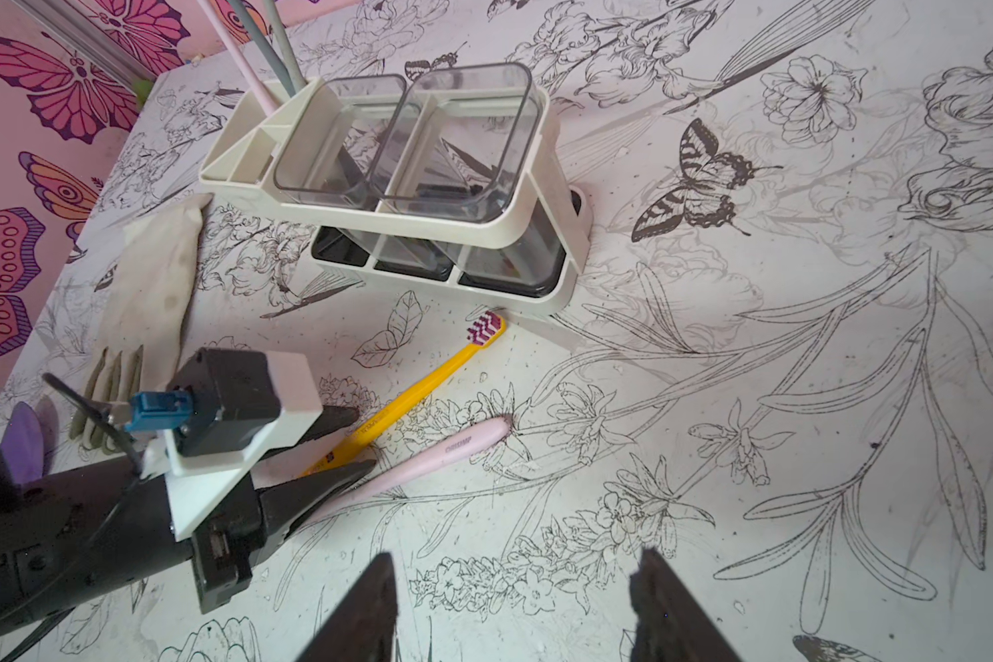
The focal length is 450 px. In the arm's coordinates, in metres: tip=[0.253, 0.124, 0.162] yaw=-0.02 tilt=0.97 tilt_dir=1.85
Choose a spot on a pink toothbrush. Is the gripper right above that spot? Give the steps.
Pink toothbrush: at (473, 440)
Spot straight below the gripper: (636, 564)
Offset right in the picture ≈ -0.086 m
Offset up in the picture ≈ 0.060 m
Picture right, in the arm's axes = (cos(yaw), sin(yaw)) = (cos(-0.02), sin(-0.02)) = (1.000, -0.020)
Picture up, in the arm's axes = (-sin(yaw), cos(yaw)) = (0.020, 1.000)
Move = offset right · picture right + offset up · picture up = -0.086 · (1.000, -0.020) + 0.060 · (0.020, 1.000) = (-0.085, 0.062) m
Goal = tip + move = (0.253, 0.124) + (-0.085, 0.062) = (0.168, 0.186) m
Distance to move = √((-0.085)² + 0.062²) = 0.105 m
Lined up (within 0.02 m)? 0.105 ≥ 0.02, so no
